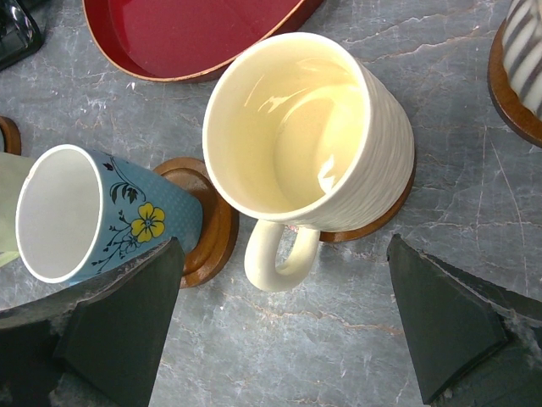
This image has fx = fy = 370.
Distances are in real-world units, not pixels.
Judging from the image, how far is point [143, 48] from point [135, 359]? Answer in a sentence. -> The real-world distance between point [143, 48] and point [135, 359] is approximately 336 mm.
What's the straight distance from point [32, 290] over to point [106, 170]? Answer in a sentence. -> A string stretched from point [32, 290] to point [106, 170] would measure 283 mm.
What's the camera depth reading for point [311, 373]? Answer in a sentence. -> Relative to the camera, point [311, 373] sits at a depth of 250 mm.
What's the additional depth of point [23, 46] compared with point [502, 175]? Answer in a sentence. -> The range offset of point [23, 46] beyond point [502, 175] is 236 mm.
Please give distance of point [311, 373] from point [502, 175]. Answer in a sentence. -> Measured point to point, point [311, 373] and point [502, 175] are 177 mm apart.
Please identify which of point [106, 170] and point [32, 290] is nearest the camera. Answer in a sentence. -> Depth-wise, of point [106, 170] and point [32, 290], the nearer is point [106, 170].
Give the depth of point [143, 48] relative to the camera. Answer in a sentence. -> The z-distance from the camera to point [143, 48] is 364 mm.
